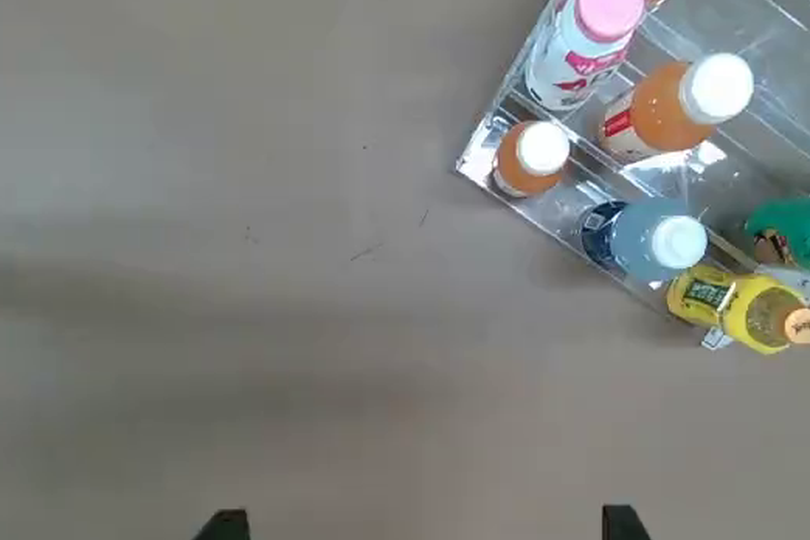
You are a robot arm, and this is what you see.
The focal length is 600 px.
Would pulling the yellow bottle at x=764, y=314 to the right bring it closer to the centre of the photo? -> No.
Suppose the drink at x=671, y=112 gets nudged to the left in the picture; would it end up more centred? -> Yes.
